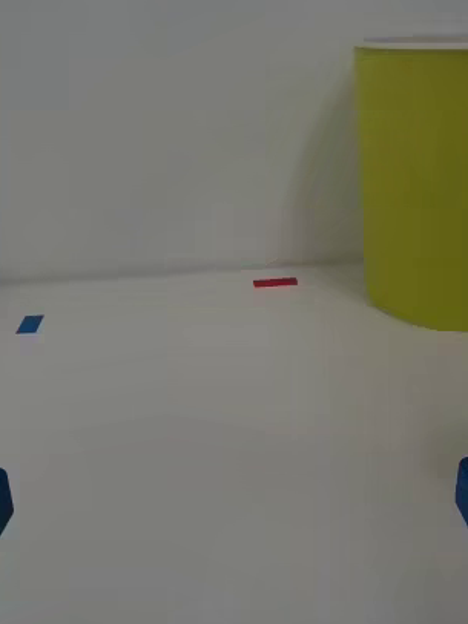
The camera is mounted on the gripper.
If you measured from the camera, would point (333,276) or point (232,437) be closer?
Point (232,437)
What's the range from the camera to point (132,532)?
Roughly 33.3 centimetres
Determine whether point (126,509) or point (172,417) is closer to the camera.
Point (126,509)
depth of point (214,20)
Roughly 54.4 centimetres
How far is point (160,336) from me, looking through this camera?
Roughly 54.1 centimetres
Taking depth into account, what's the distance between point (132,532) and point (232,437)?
Roughly 9.9 centimetres
